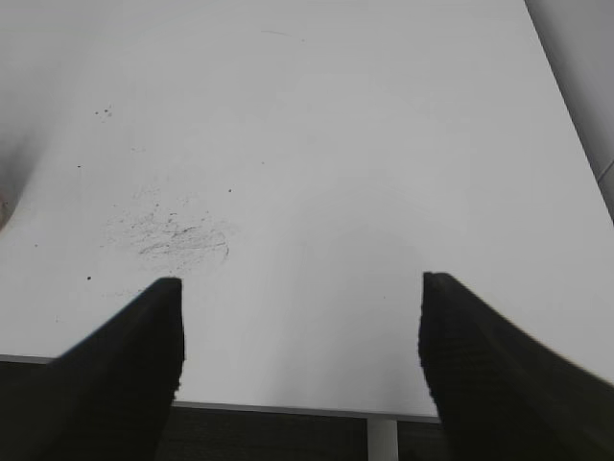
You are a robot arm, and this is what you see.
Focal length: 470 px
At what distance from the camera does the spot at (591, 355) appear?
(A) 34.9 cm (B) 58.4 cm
(A)
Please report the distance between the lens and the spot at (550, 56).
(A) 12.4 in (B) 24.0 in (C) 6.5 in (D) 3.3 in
(B)
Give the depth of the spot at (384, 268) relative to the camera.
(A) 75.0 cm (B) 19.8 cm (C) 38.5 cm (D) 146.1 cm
(C)
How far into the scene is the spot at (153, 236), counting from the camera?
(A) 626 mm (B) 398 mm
(B)
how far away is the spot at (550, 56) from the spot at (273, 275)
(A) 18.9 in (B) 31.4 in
(A)
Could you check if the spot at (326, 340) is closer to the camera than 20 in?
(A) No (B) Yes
(B)
